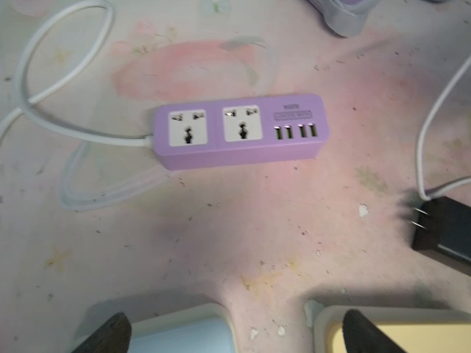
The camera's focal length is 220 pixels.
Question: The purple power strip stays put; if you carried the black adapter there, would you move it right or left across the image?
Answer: left

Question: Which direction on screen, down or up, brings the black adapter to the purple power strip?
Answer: up

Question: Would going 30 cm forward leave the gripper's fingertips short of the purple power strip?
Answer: no

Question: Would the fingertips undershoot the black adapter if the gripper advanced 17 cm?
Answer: no

